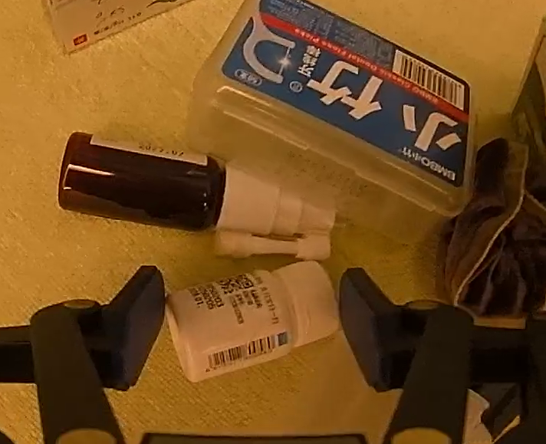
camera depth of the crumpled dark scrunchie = 13.3 centimetres.
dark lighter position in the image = Dark lighter not visible.
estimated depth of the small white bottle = 13.1 centimetres.
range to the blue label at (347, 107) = 12.7 centimetres.
